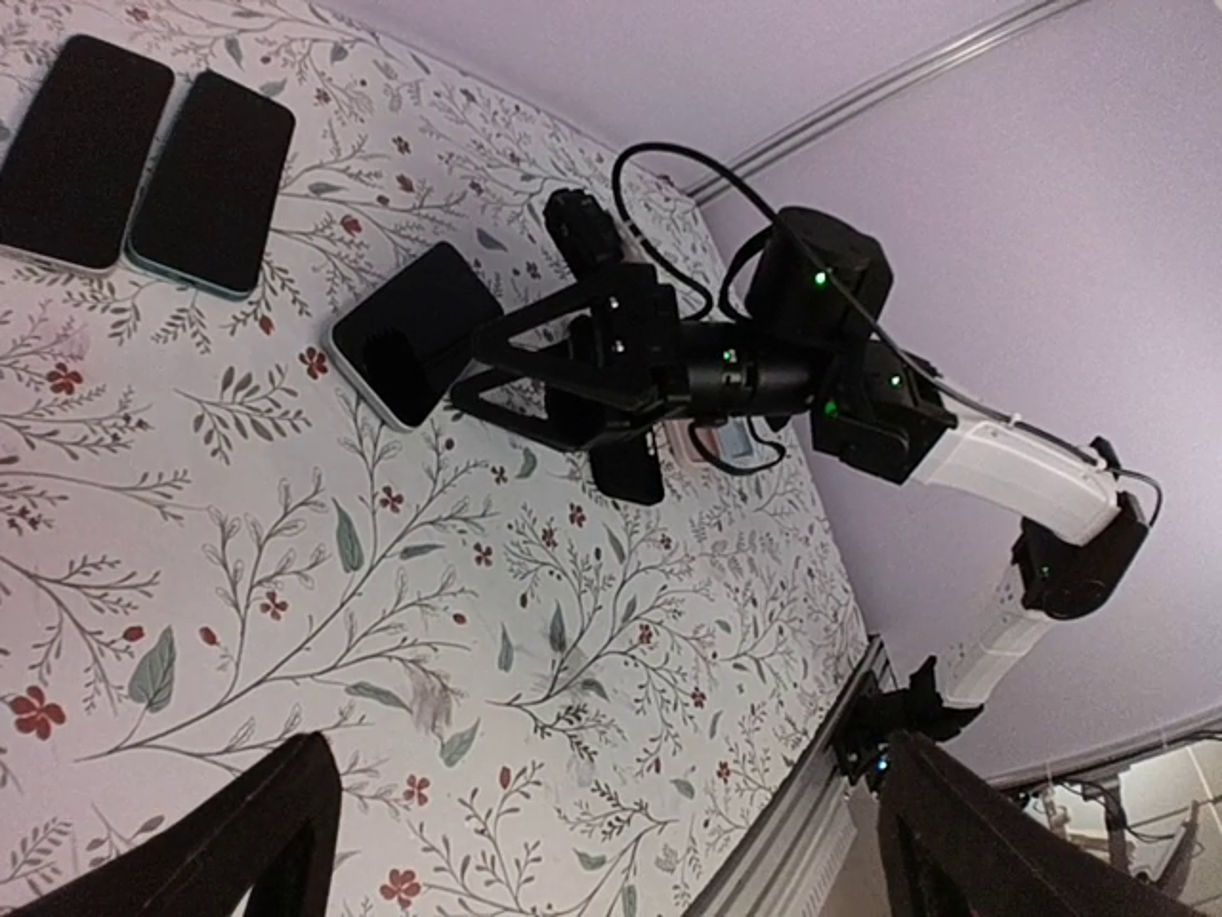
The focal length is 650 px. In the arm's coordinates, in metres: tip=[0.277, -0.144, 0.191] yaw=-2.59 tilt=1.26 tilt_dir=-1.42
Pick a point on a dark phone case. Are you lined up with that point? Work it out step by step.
Dark phone case: at (405, 339)
Where the gripper would land, going straight down: (216, 779)
Error right in the image ≈ 0.036 m
Error up in the image ≈ 0.240 m
Image right, in the arm's axes = (cos(yaw), sin(yaw)) = (cos(-2.59), sin(-2.59)) = (-0.852, -0.524)
Image up, in the arm's axes = (-sin(yaw), cos(yaw)) = (0.524, -0.852)
Move = error right × image right + error up × image up = 0.036 × (-0.852, -0.524) + 0.240 × (0.524, -0.852) = (0.095, -0.223) m
Target = tip + move = (0.277, -0.144) + (0.095, -0.223) = (0.372, -0.367) m
Distance to move = √(0.095² + (-0.223)²) = 0.242 m
Lined up (within 0.02 m)? 0.242 ≥ 0.02, so no
